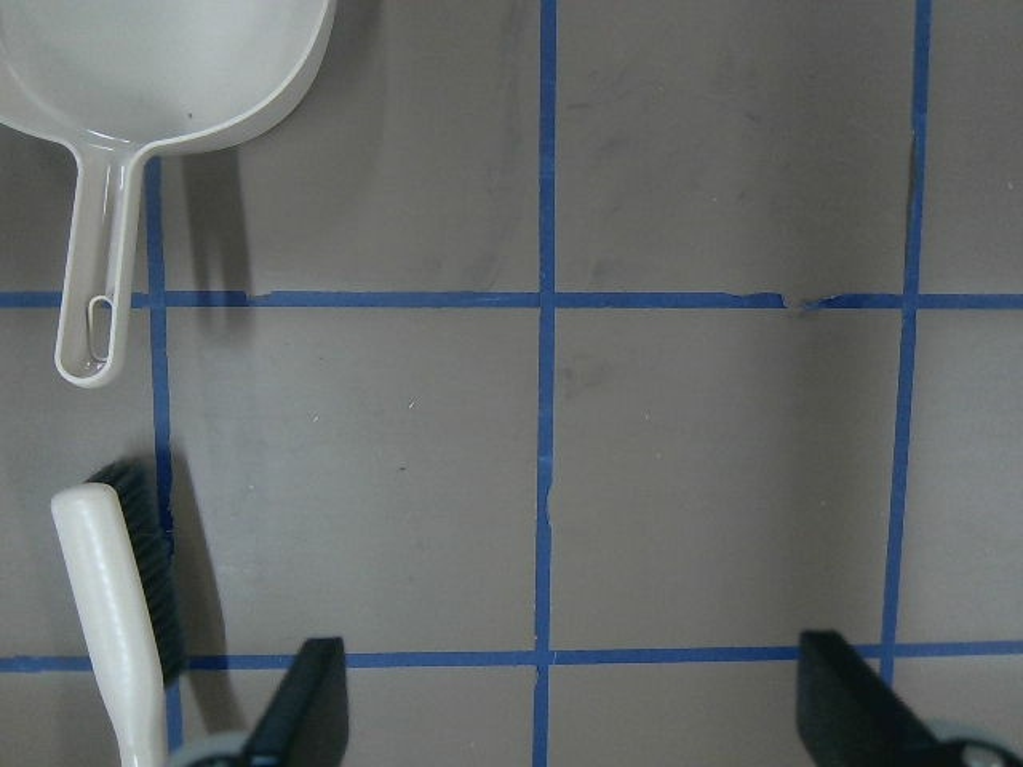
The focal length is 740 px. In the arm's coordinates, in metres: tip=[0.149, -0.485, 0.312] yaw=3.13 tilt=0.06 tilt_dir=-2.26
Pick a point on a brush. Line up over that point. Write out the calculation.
Brush: pixel (115, 547)
Spot straight below the gripper: (517, 450)
Gap right in the image ≈ -0.231 m
Gap up in the image ≈ -0.044 m
Image right, in the arm's axes = (cos(yaw), sin(yaw)) = (cos(3.13), sin(3.13)) = (-1.000, 0.012)
Image up, in the arm's axes = (-sin(yaw), cos(yaw)) = (-0.012, -1.000)
Move = gap right × image right + gap up × image up = -0.231 × (-1.000, 0.012) + (-0.044) × (-0.012, -1.000) = (0.232, 0.041) m
Target = tip + move = (0.149, -0.485) + (0.232, 0.041) = (0.381, -0.444) m
Distance to move = √(0.232² + 0.041²) = 0.236 m
Lined up before moving (within 0.02 m)? 0.236 ≥ 0.02, so no
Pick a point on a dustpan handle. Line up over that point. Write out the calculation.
Dustpan handle: pixel (104, 219)
Spot straight below the gripper: (517, 450)
Gap right in the image ≈ -0.222 m
Gap up in the image ≈ 0.138 m
Image right, in the arm's axes = (cos(yaw), sin(yaw)) = (cos(3.13), sin(3.13)) = (-1.000, 0.012)
Image up, in the arm's axes = (-sin(yaw), cos(yaw)) = (-0.012, -1.000)
Move = gap right × image right + gap up × image up = -0.222 × (-1.000, 0.012) + 0.138 × (-0.012, -1.000) = (0.220, -0.141) m
Target = tip + move = (0.149, -0.485) + (0.220, -0.141) = (0.369, -0.626) m
Distance to move = √(0.220² + (-0.141)²) = 0.261 m
Lined up before moving (within 0.02 m)? 0.261 ≥ 0.02, so no
